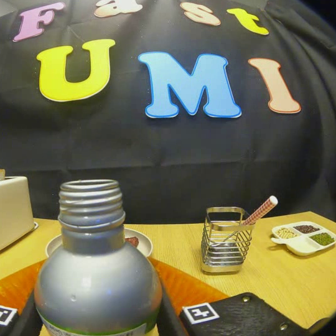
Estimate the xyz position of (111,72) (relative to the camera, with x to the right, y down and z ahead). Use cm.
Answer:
(-16.9, -39.0, 63.5)

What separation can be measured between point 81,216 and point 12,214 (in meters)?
0.435

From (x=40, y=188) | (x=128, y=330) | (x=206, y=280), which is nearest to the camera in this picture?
(x=128, y=330)

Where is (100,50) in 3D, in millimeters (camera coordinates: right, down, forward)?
(-204, -521, 631)

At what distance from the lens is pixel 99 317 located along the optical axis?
0.059 metres

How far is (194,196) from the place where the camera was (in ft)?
2.128

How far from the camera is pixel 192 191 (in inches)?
25.52

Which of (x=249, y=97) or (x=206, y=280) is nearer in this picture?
(x=206, y=280)

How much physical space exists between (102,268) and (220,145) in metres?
0.633

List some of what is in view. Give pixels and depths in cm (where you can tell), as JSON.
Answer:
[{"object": "divided dish", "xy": [304, 237]}, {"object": "white plate", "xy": [142, 242], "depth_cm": 35.8}, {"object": "silver bottle", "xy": [98, 286], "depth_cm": 6.7}, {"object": "wire holder", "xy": [222, 242]}, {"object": "orange mat", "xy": [4, 288], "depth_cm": 6.2}]

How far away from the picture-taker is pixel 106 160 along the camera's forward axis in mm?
631

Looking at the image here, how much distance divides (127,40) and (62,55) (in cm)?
26.6

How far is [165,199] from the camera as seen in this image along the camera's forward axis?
642 millimetres

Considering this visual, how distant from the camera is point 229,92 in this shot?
2.178ft

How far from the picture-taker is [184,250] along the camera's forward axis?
36.3 cm

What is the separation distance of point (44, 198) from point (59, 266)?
2.210 ft

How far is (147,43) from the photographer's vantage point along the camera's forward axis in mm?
646

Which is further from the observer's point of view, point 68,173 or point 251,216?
point 68,173
